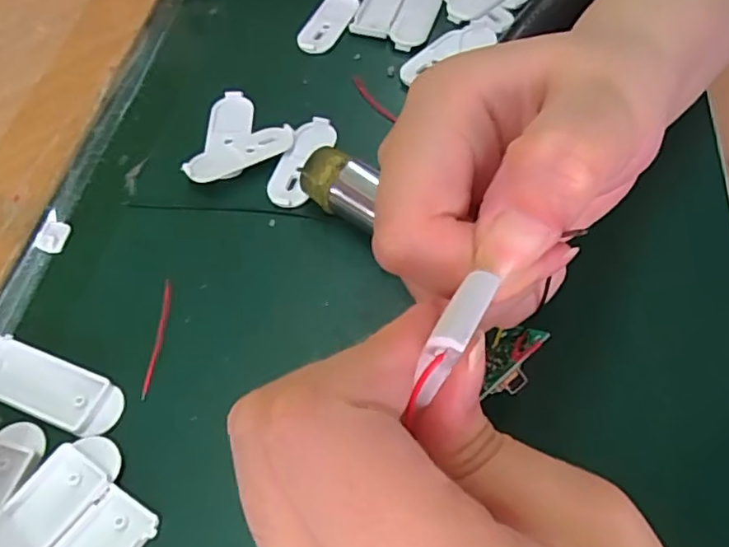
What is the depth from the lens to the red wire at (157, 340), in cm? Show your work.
Edge pixels: (170, 281), (146, 398)
Physical size parallel to the image plane ≈ 4.4 cm
Size in the image = √((170 − 146)² + (398 − 281)²) = 119 px
Focal length ≈ 600 px
Depth = focal length × physical size ÷ size in the image = 600 × 4.4 ÷ 119 = 22.2 cm
